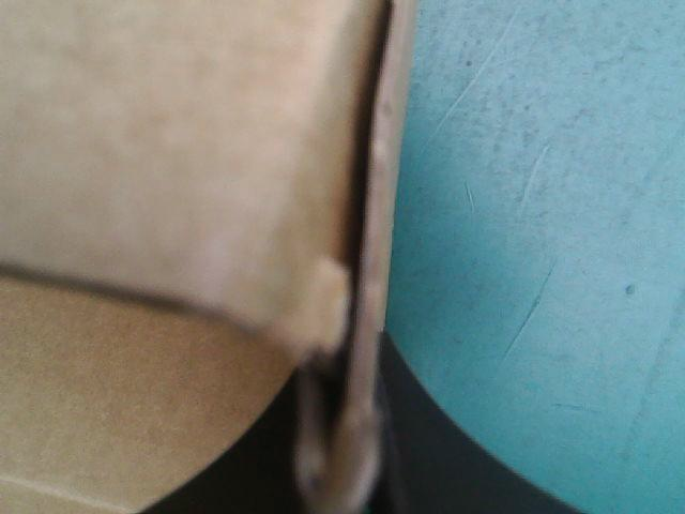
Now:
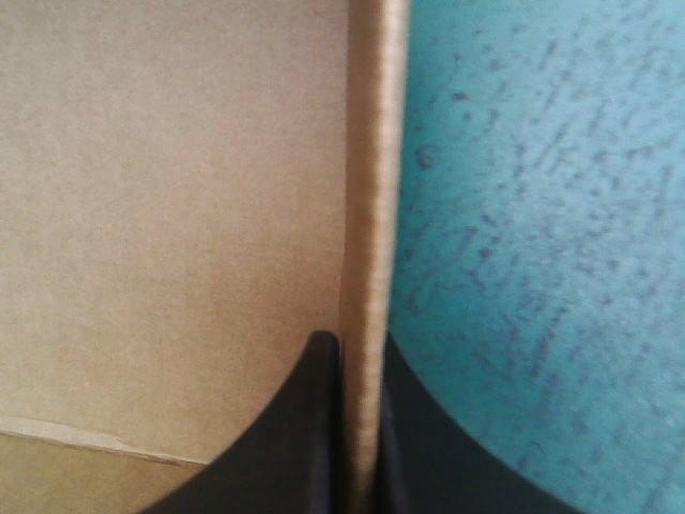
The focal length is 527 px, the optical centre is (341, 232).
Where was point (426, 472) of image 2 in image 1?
on the gripper
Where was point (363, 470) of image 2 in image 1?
moved
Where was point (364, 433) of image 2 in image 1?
moved
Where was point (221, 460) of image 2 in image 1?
on the gripper
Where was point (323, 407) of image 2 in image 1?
on the gripper
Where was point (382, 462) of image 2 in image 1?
on the gripper
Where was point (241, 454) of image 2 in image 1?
on the gripper
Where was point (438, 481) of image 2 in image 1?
on the gripper
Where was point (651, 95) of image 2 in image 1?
out of view
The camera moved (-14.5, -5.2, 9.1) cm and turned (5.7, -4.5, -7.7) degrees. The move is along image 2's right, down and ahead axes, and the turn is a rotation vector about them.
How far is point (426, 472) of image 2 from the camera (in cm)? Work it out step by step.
Same point in image 1: it moves with the camera, so can't triangulate
Depth ≈ 6.8 cm
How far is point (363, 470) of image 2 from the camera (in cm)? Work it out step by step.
Same point in image 1: it moved, so can't triangulate
Depth ≈ 8.8 cm
